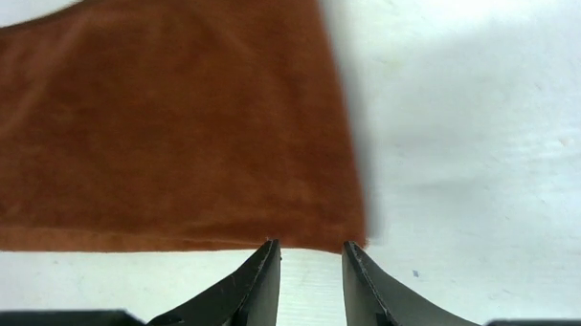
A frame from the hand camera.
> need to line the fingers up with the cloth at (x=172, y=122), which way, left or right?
left
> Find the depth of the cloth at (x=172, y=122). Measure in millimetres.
223
